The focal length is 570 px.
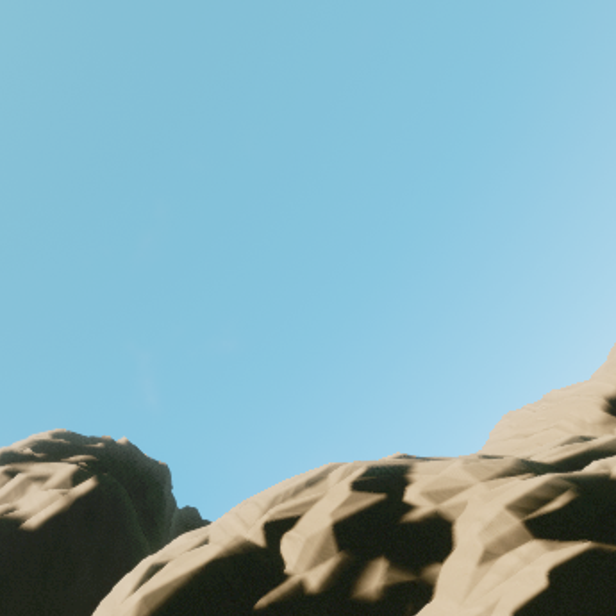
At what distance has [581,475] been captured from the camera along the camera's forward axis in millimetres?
13032

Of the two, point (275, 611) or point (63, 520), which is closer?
point (275, 611)

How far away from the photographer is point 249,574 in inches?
512

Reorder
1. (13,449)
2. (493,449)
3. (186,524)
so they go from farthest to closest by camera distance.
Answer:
(186,524), (13,449), (493,449)

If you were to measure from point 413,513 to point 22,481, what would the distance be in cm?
2780

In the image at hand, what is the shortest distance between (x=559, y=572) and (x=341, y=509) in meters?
4.90

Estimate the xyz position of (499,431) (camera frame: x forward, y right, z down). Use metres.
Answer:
(34.62, 10.82, 7.57)

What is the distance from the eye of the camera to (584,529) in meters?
12.1

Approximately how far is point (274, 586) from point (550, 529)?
596 cm

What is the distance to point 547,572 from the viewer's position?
10734 mm

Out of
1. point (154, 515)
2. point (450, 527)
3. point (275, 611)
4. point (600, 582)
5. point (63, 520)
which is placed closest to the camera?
point (600, 582)

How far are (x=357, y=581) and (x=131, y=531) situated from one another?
23.8m

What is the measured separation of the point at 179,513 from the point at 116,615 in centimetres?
4864

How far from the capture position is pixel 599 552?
37.5ft

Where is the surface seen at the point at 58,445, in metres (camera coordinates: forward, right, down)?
(42.31, -20.15, 11.21)

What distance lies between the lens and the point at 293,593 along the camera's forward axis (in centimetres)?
1213

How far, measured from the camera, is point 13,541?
86.7 feet

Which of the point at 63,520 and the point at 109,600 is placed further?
the point at 63,520

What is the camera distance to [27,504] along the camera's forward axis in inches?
1163

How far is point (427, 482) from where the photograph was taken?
1454 cm

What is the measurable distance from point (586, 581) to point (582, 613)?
633mm

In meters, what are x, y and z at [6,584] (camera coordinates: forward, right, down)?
(23.86, -14.34, 13.22)

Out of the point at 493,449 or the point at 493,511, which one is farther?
the point at 493,449
